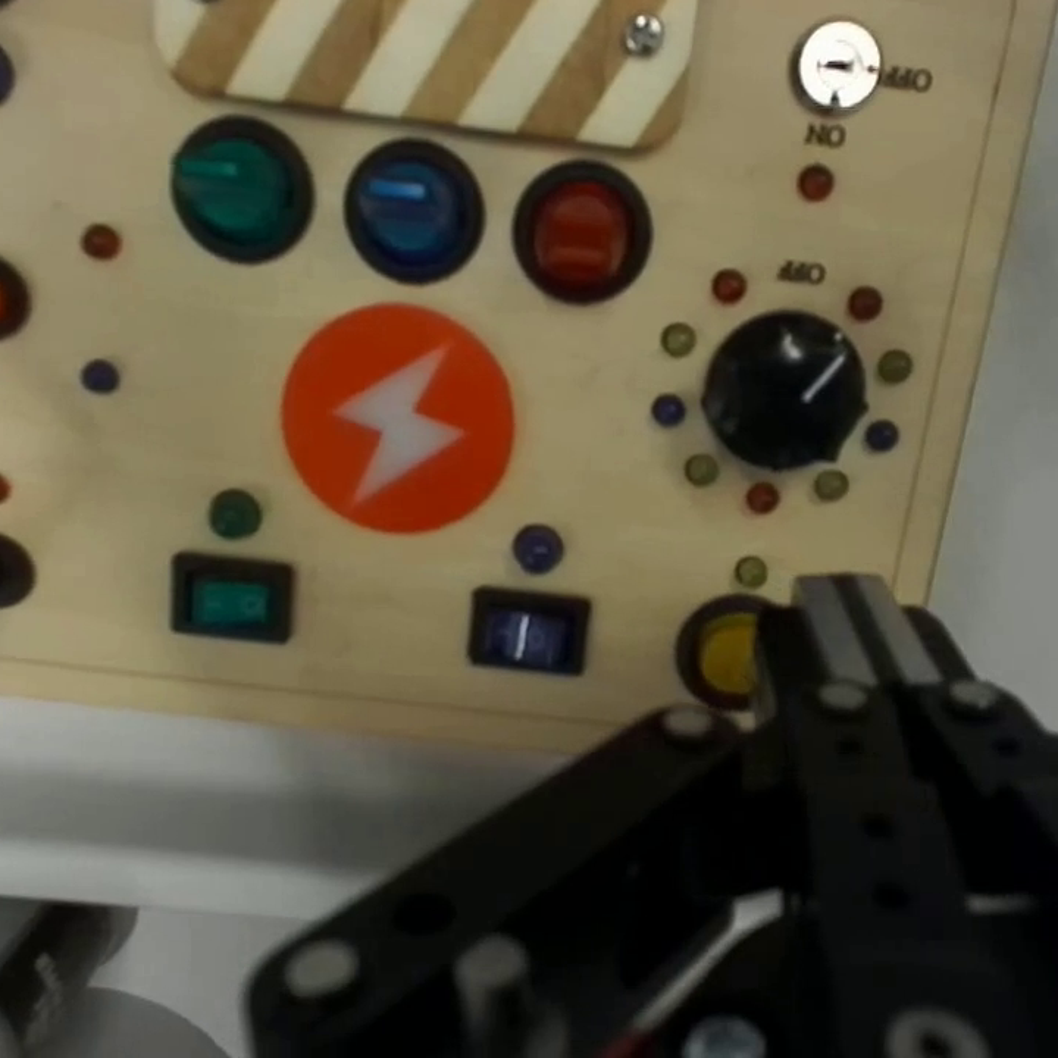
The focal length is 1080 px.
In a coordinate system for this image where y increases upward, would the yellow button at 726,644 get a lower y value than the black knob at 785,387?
yes
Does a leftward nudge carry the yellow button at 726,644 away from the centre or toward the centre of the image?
toward the centre
